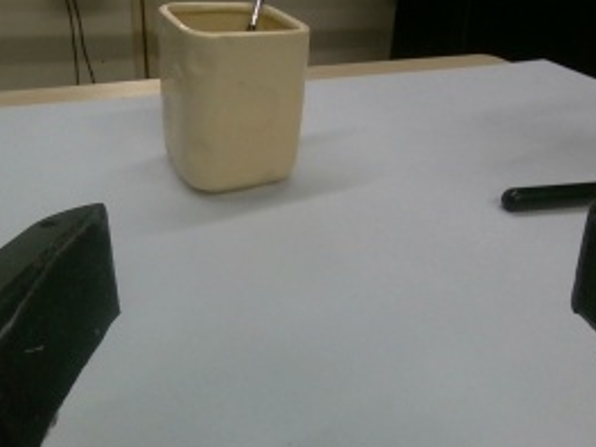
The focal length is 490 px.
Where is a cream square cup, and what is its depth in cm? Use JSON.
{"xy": [231, 68], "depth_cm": 28.3}
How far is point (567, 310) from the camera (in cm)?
26.6
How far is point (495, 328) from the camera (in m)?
0.25
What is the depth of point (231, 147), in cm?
31.1
